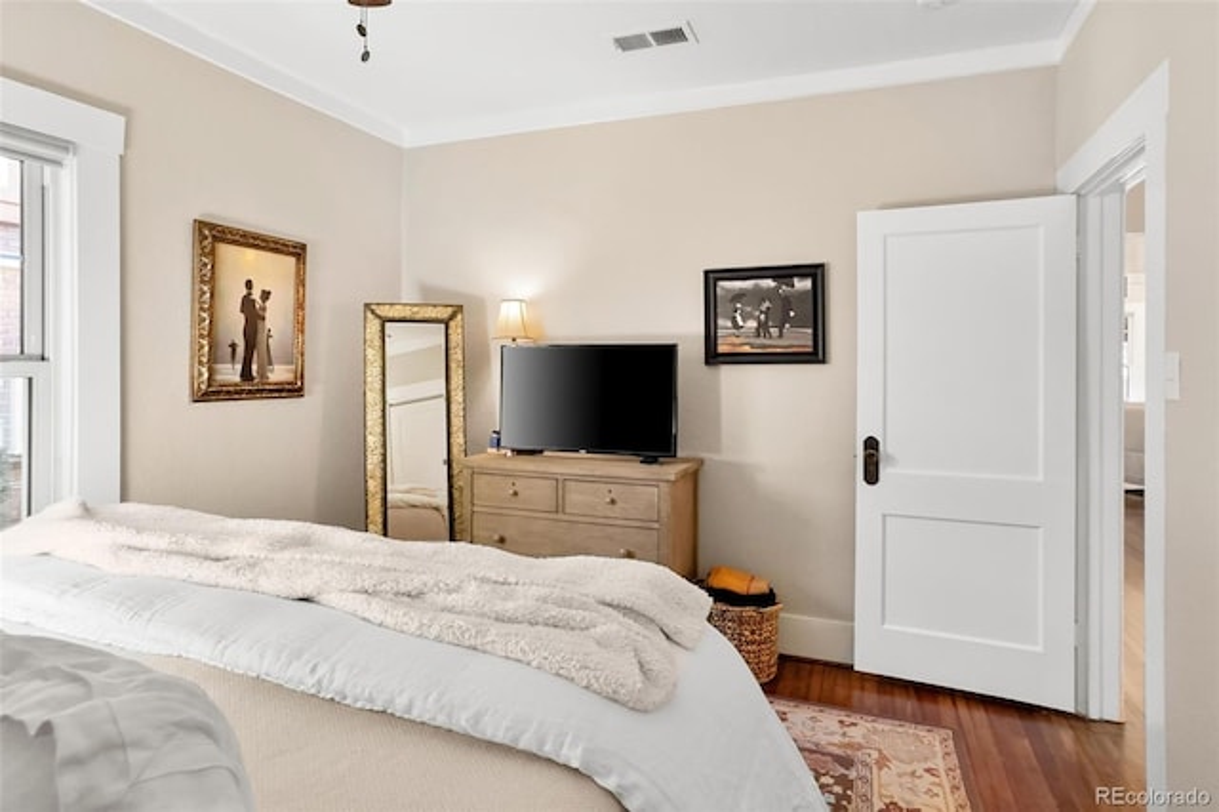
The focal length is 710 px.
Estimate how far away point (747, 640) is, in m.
2.87
